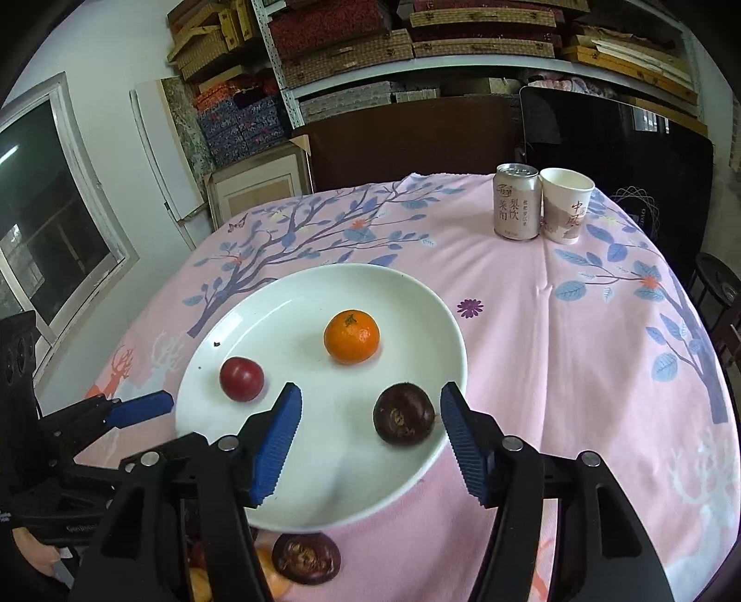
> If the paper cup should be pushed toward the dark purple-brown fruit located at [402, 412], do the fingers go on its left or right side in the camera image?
Right
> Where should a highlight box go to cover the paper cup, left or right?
Right
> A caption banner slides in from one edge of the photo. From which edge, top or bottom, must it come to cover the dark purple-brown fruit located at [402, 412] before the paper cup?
Bottom
